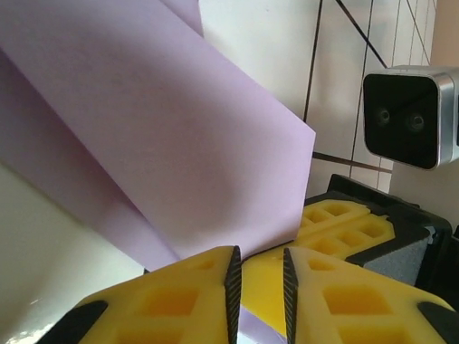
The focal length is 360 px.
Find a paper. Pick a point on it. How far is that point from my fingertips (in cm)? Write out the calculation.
Where the fingertips would meet: at (262, 262), depth ≈ 9.4 cm
Paper: at (203, 150), depth ≈ 10.8 cm
Ahead = object depth - fingertip depth = 10.8 - 9.4 = 1.4 cm
Right of the fingertips ≈ -1.8 cm
Down from the fingertips ≈ -2.9 cm
Distance = √(ahead² + right² + down²) = √(1.4² + (-1.8)² + (-2.9)²) = 3.7 cm
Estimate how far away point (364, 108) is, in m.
0.178
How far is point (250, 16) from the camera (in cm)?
14.7
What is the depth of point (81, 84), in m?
0.085
